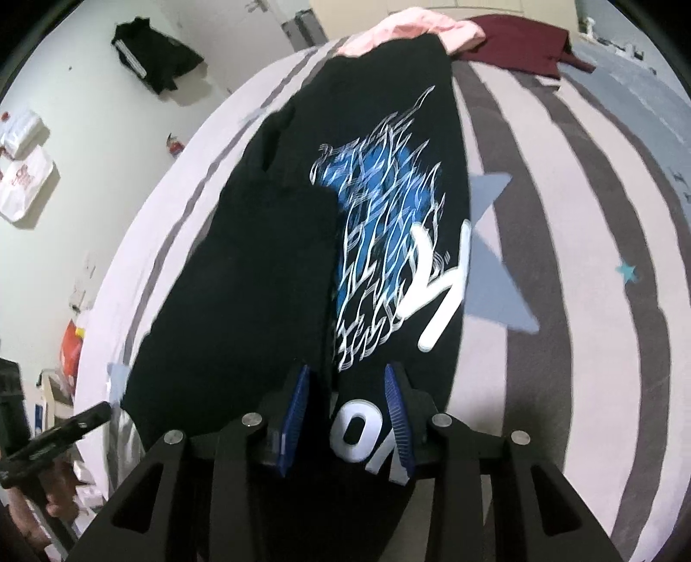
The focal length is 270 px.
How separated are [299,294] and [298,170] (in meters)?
0.140

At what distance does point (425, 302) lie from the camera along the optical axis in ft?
0.447

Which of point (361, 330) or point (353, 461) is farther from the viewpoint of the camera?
point (361, 330)

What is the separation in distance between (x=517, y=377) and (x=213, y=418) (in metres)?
0.182

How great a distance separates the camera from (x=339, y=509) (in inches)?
3.84

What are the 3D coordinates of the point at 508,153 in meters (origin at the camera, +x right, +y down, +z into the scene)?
(0.129, -0.104, 0.167)

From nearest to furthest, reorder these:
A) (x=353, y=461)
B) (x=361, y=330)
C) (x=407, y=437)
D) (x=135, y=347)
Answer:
1. (x=407, y=437)
2. (x=353, y=461)
3. (x=361, y=330)
4. (x=135, y=347)

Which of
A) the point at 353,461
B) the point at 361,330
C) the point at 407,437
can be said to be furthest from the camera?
the point at 361,330

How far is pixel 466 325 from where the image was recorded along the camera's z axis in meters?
0.124

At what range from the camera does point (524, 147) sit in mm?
165

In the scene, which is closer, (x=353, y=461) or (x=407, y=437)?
(x=407, y=437)

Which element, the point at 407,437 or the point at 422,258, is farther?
the point at 422,258

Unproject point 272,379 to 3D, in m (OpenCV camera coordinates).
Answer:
(-0.044, 0.058, 0.148)

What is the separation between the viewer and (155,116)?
140.0 centimetres

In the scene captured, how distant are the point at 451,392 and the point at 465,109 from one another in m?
0.262

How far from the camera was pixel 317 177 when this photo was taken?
224 millimetres

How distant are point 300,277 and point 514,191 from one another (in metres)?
0.159

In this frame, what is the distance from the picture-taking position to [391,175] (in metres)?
0.185

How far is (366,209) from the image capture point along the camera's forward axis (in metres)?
0.182

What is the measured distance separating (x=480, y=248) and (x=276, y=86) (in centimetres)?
64.3

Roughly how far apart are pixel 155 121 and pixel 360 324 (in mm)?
2331

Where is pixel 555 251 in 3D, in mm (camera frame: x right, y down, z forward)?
(122, -20, 121)

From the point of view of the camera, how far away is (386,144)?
0.677 ft
